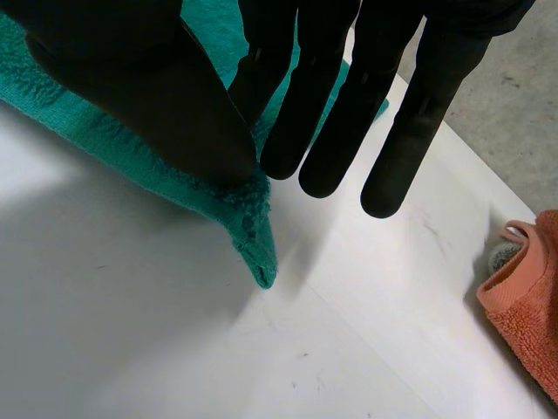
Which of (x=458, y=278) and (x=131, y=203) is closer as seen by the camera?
(x=131, y=203)

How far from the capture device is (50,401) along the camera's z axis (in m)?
0.10

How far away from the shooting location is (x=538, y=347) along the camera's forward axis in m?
0.22

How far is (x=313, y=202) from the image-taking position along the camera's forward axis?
22.0cm

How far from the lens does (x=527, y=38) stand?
509 millimetres

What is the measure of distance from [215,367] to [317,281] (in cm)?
7.4

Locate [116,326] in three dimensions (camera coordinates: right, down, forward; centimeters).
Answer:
(-5.4, 4.0, 11.5)

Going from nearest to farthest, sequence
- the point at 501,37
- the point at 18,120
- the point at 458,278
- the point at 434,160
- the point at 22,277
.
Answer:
the point at 22,277 < the point at 18,120 < the point at 458,278 < the point at 434,160 < the point at 501,37

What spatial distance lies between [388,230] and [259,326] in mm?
146

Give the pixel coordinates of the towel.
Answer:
(248, 219)

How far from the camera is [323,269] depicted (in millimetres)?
190

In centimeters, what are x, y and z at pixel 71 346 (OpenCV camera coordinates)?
(-6.3, 4.3, 10.5)

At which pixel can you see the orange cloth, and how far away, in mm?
[527, 305], 225 mm

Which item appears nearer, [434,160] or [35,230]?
[35,230]

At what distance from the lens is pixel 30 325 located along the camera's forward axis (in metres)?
0.10

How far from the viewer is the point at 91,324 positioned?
11.1 centimetres

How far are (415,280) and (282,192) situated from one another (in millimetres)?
114

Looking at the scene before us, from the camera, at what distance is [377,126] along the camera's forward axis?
37.5 centimetres

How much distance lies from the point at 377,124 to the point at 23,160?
1.097 feet
